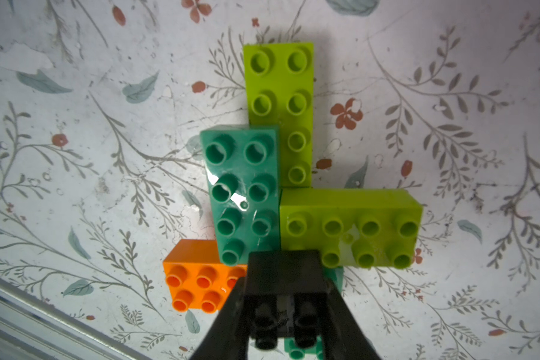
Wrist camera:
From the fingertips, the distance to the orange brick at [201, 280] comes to 47 millimetres.
